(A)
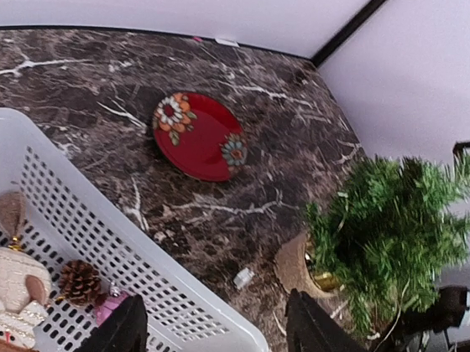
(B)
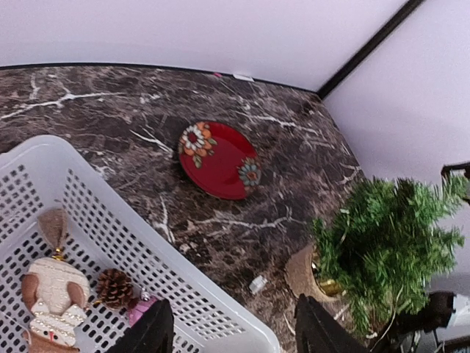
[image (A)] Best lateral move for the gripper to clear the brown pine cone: right.
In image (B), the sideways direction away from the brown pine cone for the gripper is right.
